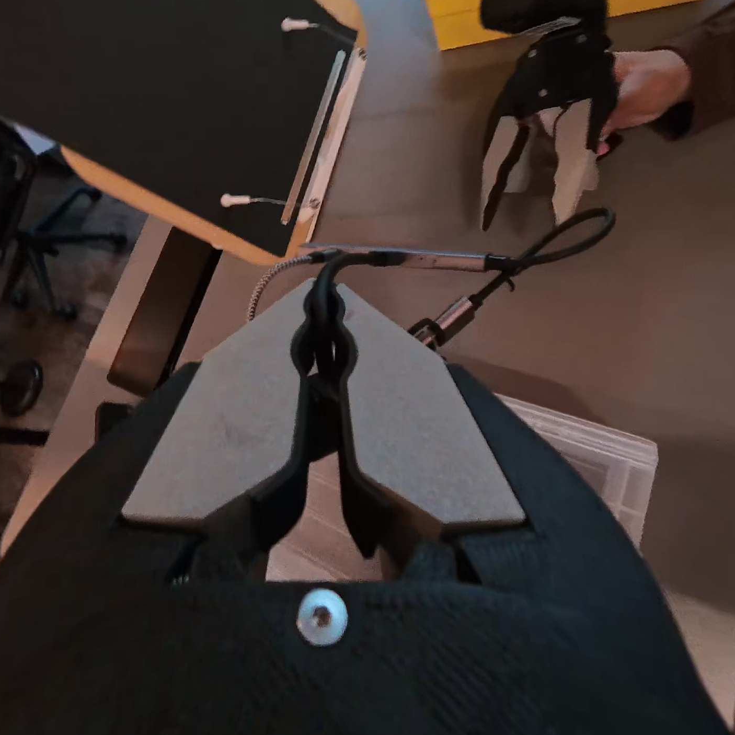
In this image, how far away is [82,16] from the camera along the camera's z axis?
0.290 meters

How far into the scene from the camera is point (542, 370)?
1.340 feet

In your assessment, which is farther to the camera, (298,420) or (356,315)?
(356,315)

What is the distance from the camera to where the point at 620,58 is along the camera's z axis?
0.356 metres

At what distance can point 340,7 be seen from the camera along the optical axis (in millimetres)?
437

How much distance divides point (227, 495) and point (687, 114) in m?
0.537

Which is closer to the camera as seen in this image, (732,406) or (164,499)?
(164,499)

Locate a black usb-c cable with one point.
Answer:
[327,276]

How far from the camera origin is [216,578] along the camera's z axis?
5.8 centimetres

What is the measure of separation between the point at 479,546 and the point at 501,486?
12 millimetres

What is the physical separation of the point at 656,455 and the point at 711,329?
14.8cm

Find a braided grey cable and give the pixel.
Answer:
(257, 295)

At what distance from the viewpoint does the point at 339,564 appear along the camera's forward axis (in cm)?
42.5

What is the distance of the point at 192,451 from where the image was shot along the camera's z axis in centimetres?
7.4

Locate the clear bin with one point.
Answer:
(601,468)

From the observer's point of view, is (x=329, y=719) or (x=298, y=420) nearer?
(x=329, y=719)

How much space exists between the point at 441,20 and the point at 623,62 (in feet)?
0.756

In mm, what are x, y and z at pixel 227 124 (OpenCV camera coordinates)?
(-134, -231, 365)

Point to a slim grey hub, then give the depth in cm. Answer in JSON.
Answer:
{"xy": [427, 259], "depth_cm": 20.3}

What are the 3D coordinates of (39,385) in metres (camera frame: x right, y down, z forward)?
(-1.408, 0.075, 1.679)

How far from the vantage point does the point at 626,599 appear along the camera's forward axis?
0.062 metres
